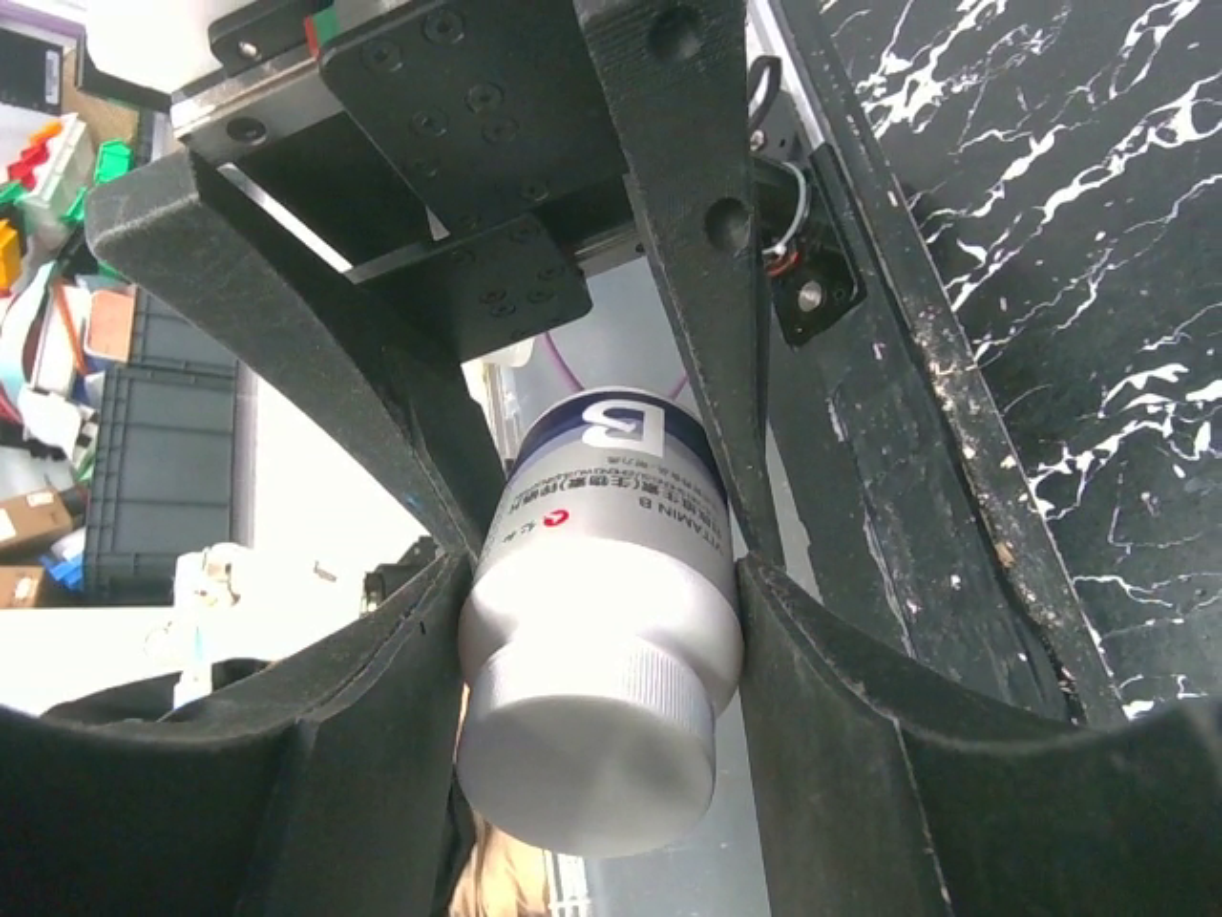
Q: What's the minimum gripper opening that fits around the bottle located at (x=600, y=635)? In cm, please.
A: 4.6
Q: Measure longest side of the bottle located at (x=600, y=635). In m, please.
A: 0.091
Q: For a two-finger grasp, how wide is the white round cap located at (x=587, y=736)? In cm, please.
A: 3.7
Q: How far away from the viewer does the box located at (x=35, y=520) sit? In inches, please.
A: 80.8
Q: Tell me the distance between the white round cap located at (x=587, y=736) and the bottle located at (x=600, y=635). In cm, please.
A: 1.4
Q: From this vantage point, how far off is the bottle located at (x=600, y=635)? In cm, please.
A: 11.1
